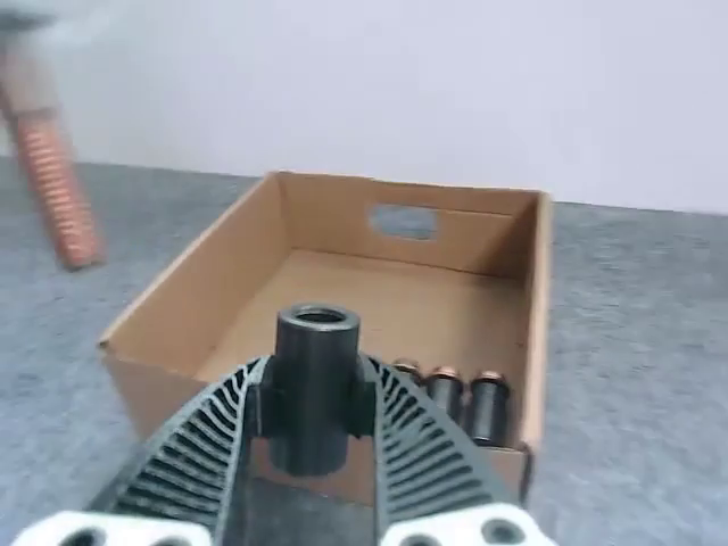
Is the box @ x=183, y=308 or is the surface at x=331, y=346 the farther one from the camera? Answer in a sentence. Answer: Between the box @ x=183, y=308 and the surface at x=331, y=346, the more distant from the lens is the box @ x=183, y=308.
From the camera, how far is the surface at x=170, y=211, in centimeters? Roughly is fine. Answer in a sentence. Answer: From where the picture was taken, the surface at x=170, y=211 is about 48 cm away.
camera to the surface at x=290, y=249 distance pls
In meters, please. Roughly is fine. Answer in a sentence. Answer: The surface at x=290, y=249 has a depth from the camera of 0.39 m.
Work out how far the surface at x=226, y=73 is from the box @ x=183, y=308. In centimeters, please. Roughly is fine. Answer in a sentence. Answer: Going straight from the surface at x=226, y=73 to the box @ x=183, y=308 covers 27 cm.
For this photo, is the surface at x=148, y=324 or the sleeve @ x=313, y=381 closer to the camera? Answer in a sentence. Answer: Looking at the surface at x=148, y=324 and the sleeve @ x=313, y=381, what sits nearer the lens is the sleeve @ x=313, y=381.
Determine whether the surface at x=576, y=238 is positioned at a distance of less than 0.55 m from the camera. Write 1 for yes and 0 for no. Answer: 1
